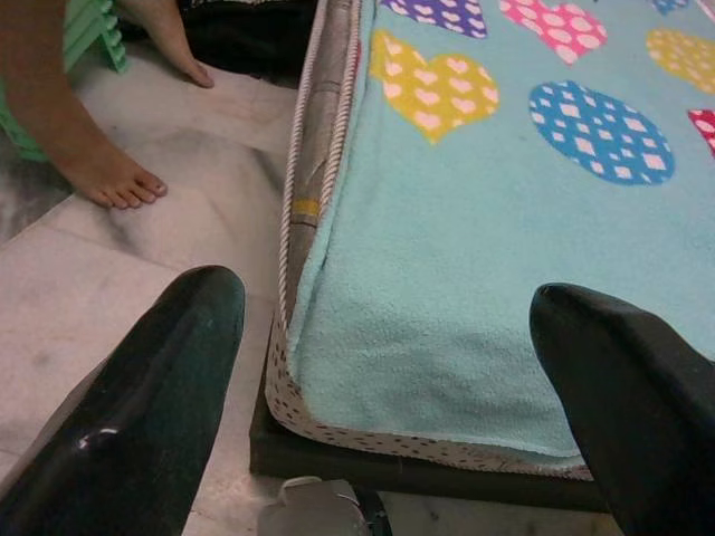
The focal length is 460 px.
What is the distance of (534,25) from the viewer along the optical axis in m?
0.486

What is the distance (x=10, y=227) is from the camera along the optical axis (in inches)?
27.89

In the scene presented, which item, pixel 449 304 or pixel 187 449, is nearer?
pixel 187 449

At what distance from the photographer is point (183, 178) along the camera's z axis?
0.822 metres

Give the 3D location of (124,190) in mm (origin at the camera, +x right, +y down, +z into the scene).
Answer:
(-396, -126, 752)

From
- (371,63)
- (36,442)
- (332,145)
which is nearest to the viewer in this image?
(36,442)

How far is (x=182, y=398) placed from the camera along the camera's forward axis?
68mm

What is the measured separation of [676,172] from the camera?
0.377m

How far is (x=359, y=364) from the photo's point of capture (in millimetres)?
246

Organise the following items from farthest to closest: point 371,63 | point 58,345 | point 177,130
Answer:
point 177,130
point 58,345
point 371,63

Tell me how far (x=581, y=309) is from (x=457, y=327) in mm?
165

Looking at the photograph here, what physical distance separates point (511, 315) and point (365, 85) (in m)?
0.207

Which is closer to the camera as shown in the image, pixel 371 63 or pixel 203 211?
pixel 371 63

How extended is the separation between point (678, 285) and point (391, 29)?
307 mm

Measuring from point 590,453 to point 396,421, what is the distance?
0.636 feet

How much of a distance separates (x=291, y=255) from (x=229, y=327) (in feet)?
0.674

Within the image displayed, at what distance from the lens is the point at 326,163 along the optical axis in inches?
11.94

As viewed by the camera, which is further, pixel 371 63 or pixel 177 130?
pixel 177 130

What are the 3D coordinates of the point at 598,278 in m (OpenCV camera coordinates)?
(0.149, 0.008, 0.286)

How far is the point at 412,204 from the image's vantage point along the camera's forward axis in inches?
11.30

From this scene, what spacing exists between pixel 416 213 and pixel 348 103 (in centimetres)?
11.3

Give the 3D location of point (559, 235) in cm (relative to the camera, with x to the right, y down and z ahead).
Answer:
(13.1, -2.1, 30.2)

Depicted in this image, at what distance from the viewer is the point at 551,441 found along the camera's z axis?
0.903ft
